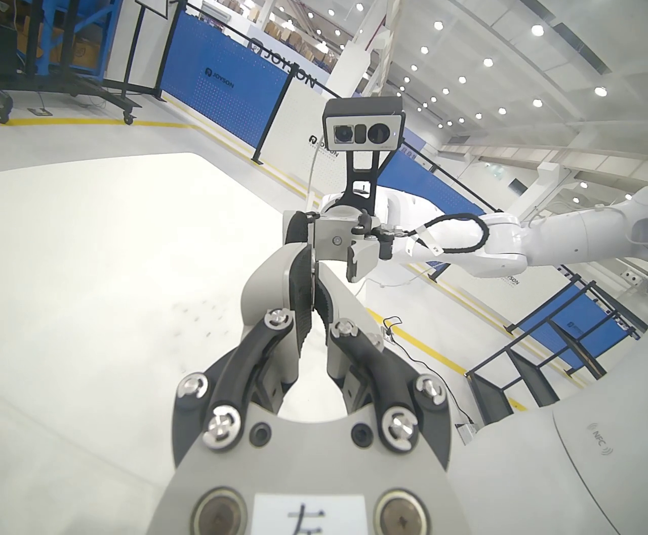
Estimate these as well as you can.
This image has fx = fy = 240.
I need to know: is point column 66, row 217 over 21 cm from the camera?
yes
i need the depth for point column 560, row 177
Tell me briefly.
Somewhere near 411 cm.
What's the depth to point column 420, row 136? Answer in a sentence.
The camera is 640 cm from point column 420, row 136.
how far is it point column 59, row 158 to point column 147, row 306
Tell me briefly.
Around 182 cm.
Distance from camera to point column 147, row 306: does it exceed 51 cm?
no
Which is farther from the spot the photo was taken from, point column 59, row 158 or point column 308, row 134? Tell me briefly.
Looks like point column 308, row 134.
Please tell me the depth of point column 134, row 506 as seen from the camera. Answer in a sentence.
It's roughly 16 cm from the lens.
